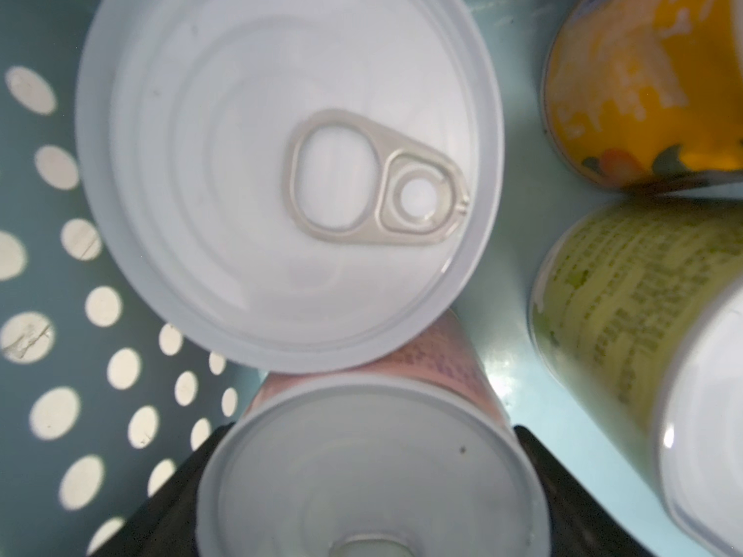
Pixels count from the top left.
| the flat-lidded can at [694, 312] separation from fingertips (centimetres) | 8.0 |
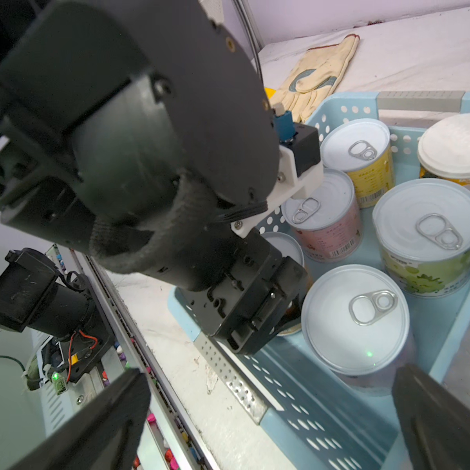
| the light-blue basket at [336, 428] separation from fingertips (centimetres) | 15.0 |
